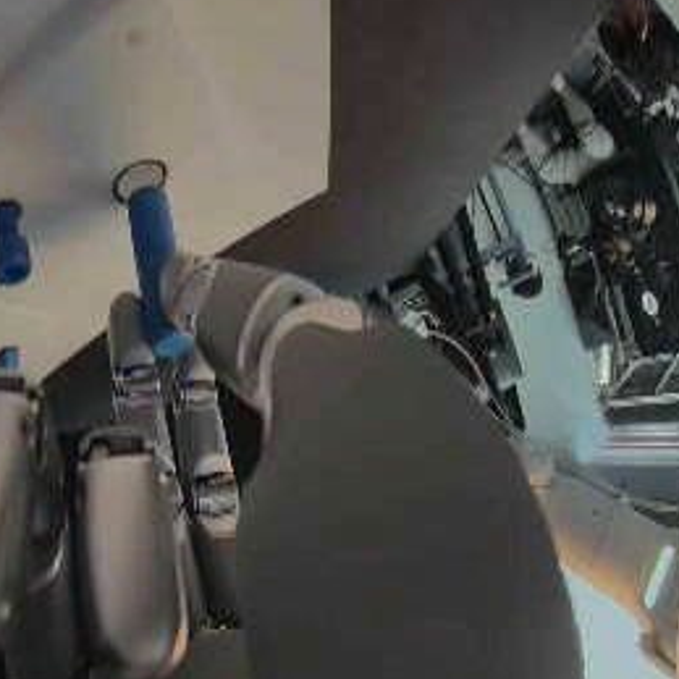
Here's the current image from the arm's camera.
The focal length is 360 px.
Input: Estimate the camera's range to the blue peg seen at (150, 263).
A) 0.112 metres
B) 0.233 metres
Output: A
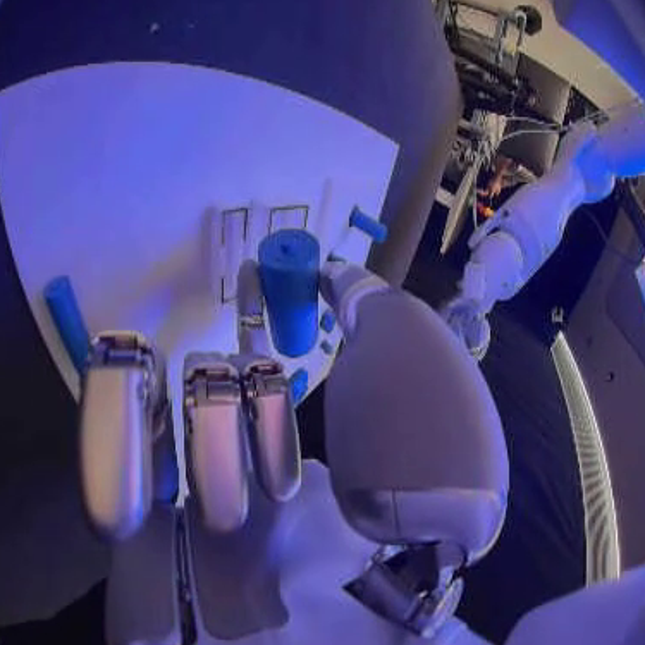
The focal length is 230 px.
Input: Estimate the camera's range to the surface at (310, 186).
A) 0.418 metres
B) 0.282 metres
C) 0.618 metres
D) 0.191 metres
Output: D
